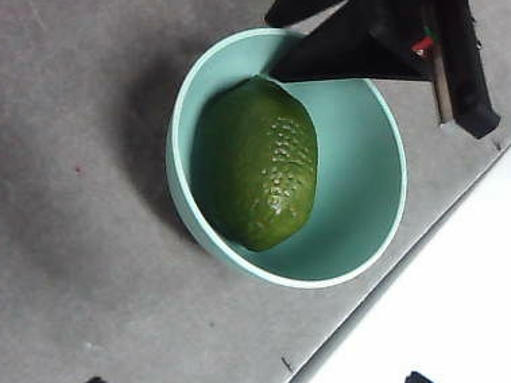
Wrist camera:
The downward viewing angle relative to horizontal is 59 deg.
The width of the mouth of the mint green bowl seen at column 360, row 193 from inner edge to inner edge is 11cm.
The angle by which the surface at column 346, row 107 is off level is 73 deg.
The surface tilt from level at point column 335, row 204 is 64 deg.
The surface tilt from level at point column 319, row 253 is 70 deg.
